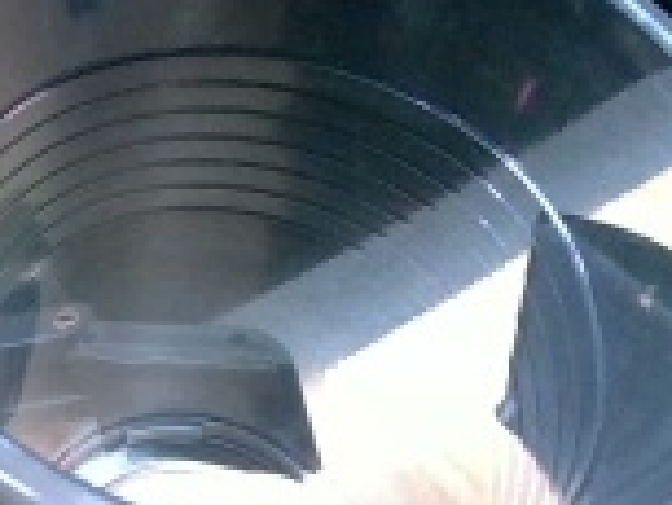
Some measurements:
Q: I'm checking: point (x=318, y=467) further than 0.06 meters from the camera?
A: Yes
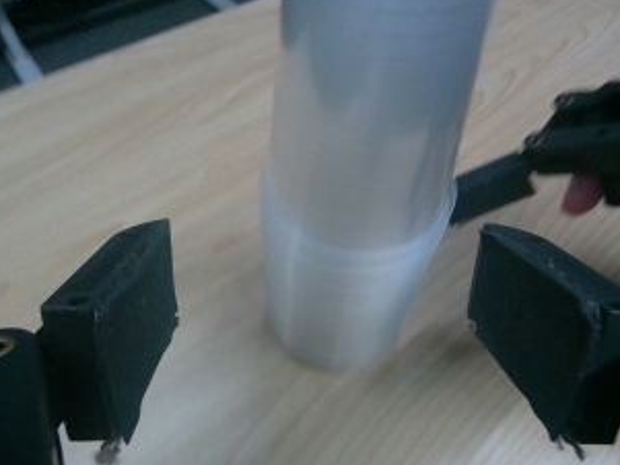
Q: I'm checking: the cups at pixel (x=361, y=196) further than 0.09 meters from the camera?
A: Yes
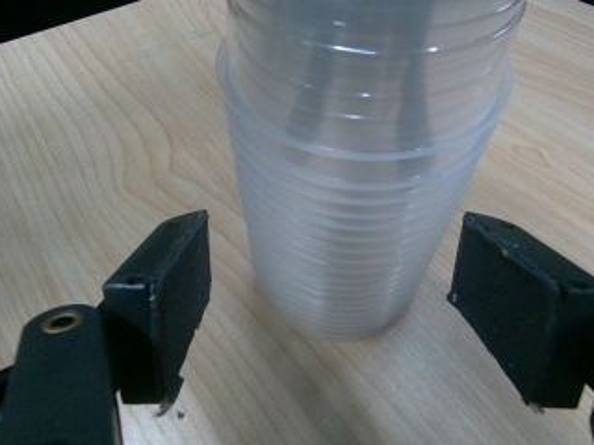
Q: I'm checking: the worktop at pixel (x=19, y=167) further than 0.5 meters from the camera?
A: No
